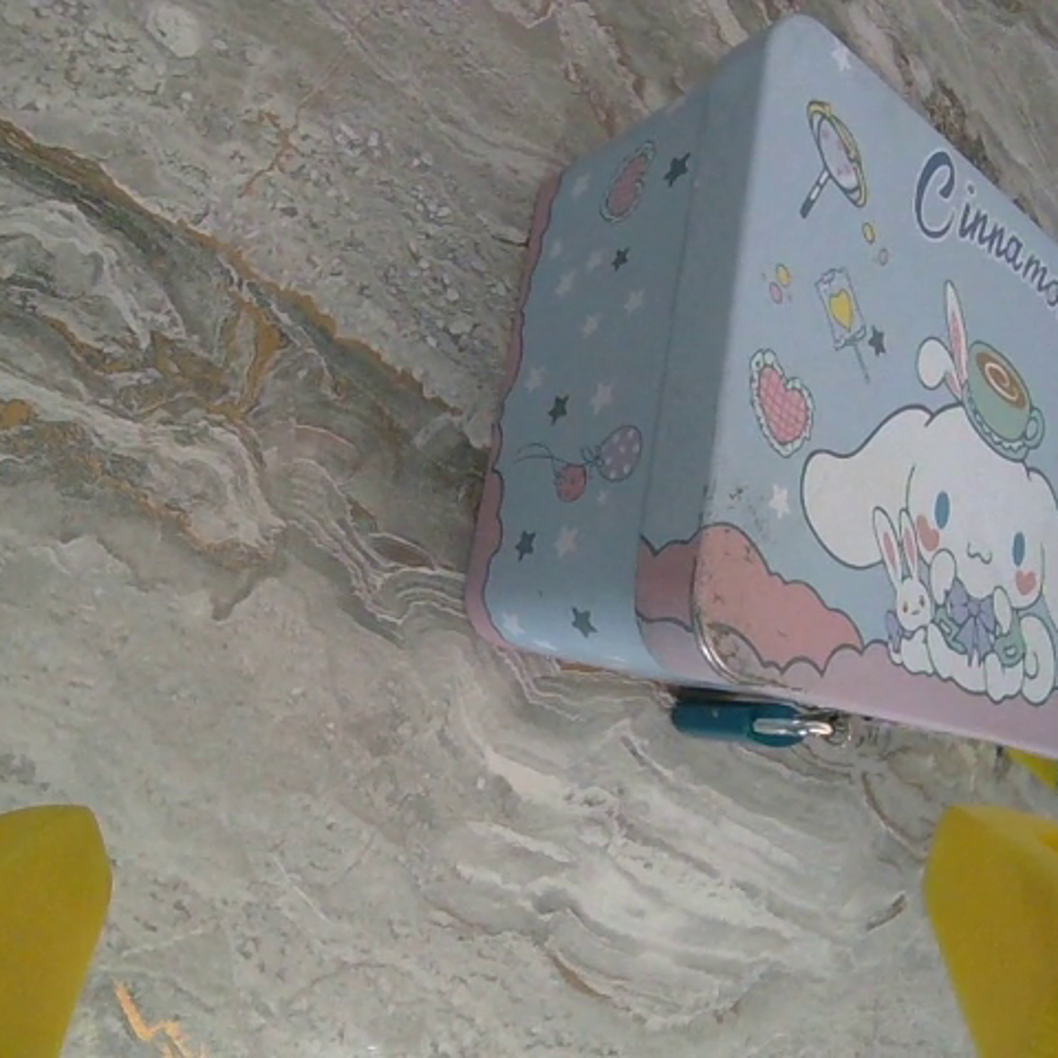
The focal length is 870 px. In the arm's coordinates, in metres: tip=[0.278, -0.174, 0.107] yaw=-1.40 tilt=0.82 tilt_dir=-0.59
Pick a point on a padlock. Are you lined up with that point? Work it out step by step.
Padlock: at (739, 719)
Where the gripper would land, going straight down: (228, 754)
Gap right in the image ~ 0.124 m
Gap up in the image ~ 0.000 m
Image right, in the arm's axes = (cos(yaw), sin(yaw)) = (cos(-1.40), sin(-1.40)) = (0.170, -0.985)
Image up, in the arm's axes = (-sin(yaw), cos(yaw)) = (0.985, 0.170)
Move = gap right * image right + gap up * image up = 0.124 * (0.170, -0.985) + 0.000 * (0.985, 0.170) = (0.021, -0.122) m
New position = tip + move = (0.278, -0.174) + (0.021, -0.122) = (0.299, -0.296) m
Length of the move = sqrt(0.021**2 + (-0.122)**2) = 0.124 m
Lined up (within 0.02 m)? 0.124 >= 0.02, so no
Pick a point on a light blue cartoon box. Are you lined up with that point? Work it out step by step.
Light blue cartoon box: at (845, 397)
Where the gripper would land, going straight down: (228, 754)
Gap right in the image ~ 0.092 m
Gap up in the image ~ 0.067 m
Image right, in the arm's axes = (cos(yaw), sin(yaw)) = (cos(-1.40), sin(-1.40)) = (0.170, -0.985)
Image up, in the arm's axes = (-sin(yaw), cos(yaw)) = (0.985, 0.170)
Move = gap right * image right + gap up * image up = 0.092 * (0.170, -0.985) + 0.067 * (0.985, 0.170) = (0.082, -0.079) m
New position = tip + move = (0.278, -0.174) + (0.082, -0.079) = (0.360, -0.253) m
Length of the move = sqrt(0.082**2 + (-0.079)**2) = 0.114 m
Lined up (within 0.02 m)? 0.114 >= 0.02, so no
